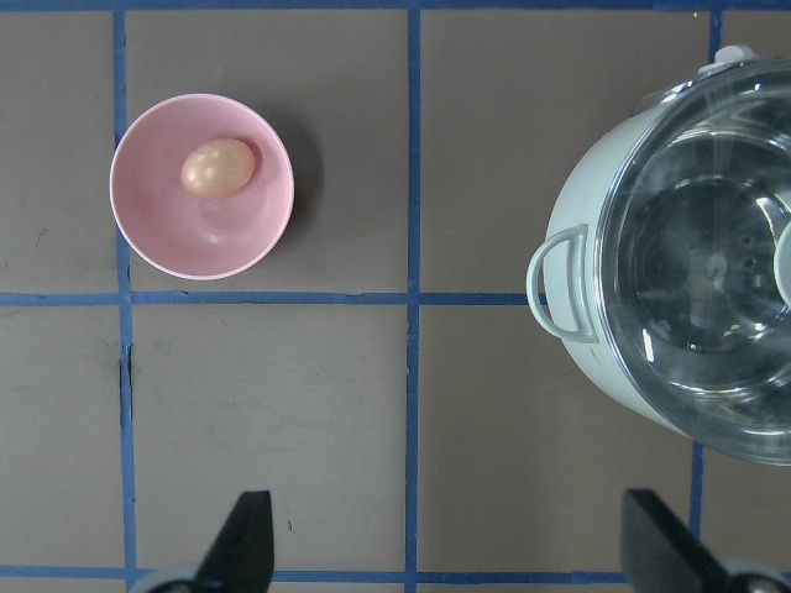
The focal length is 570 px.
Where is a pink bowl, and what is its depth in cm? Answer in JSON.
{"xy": [188, 235], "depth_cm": 45.6}
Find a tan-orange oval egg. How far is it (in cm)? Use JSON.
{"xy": [220, 166], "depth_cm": 43.6}
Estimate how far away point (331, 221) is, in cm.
47.1
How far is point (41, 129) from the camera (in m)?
0.470
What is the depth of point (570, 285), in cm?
35.8
